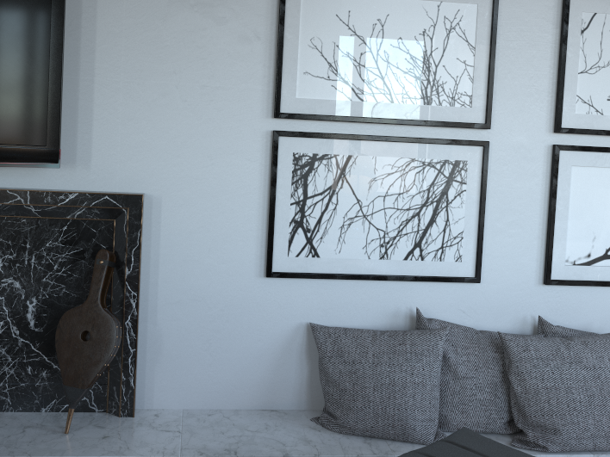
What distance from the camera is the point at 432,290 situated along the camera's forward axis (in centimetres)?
284

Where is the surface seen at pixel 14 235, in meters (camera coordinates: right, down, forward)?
(-0.98, 0.02, 2.57)

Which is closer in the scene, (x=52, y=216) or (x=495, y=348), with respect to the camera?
(x=52, y=216)

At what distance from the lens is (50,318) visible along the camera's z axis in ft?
8.60

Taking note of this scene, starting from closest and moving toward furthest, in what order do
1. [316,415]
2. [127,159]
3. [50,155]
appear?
1. [50,155]
2. [127,159]
3. [316,415]

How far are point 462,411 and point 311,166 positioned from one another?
3.24 ft

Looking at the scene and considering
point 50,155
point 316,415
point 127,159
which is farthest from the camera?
point 316,415

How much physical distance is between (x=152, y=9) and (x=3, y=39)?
50cm

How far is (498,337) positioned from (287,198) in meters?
0.90

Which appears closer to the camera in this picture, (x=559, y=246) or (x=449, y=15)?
(x=449, y=15)

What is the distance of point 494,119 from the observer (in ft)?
9.13

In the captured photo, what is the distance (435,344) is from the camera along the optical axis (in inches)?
104

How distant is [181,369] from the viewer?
2743 mm

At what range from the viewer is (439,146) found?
275 cm

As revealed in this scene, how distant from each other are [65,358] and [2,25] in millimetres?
1099

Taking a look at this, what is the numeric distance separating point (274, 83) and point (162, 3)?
47 cm

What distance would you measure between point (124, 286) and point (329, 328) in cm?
73

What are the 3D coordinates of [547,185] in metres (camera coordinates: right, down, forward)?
(0.90, -0.16, 2.84)

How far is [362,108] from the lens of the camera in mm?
2689

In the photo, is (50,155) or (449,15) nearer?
(50,155)

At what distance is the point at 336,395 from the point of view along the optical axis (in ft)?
8.68

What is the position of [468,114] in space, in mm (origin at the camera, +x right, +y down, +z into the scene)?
(590, -411, 2747)

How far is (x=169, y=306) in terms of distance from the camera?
2709 mm
